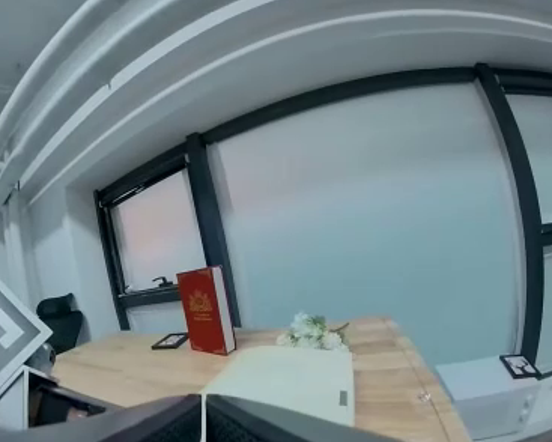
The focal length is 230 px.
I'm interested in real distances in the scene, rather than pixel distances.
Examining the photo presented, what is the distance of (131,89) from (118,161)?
45.7cm

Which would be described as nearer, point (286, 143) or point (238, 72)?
point (238, 72)

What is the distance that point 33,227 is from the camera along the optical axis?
50.20 inches

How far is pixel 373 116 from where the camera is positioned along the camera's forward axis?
1202 mm

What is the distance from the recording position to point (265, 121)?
50.49 inches

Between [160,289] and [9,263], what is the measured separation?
143.7cm

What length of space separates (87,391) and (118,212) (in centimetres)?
141.3

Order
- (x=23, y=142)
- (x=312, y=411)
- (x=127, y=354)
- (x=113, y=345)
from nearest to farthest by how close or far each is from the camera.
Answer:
(x=312, y=411)
(x=127, y=354)
(x=113, y=345)
(x=23, y=142)

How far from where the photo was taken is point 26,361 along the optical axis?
2.54 inches

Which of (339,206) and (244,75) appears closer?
(244,75)

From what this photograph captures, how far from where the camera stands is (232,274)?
125.5 cm

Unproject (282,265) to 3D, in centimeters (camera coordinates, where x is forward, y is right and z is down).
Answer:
(121.0, 3.7, 22.9)

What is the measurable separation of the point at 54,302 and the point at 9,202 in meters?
1.006

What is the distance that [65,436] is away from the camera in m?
0.028

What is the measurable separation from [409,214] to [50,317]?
7.501 ft

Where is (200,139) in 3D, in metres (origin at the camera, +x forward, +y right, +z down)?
(1.298, -0.409, -0.494)

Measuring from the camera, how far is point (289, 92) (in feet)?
3.923

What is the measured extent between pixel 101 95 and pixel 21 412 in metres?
1.446

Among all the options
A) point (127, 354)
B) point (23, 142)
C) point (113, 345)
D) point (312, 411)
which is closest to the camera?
point (312, 411)

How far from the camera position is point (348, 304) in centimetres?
112.8

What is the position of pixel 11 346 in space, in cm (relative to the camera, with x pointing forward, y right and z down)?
(6.1, -15.4, 6.6)

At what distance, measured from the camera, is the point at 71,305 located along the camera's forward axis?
3.519ft

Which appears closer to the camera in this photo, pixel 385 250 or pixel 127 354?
pixel 127 354
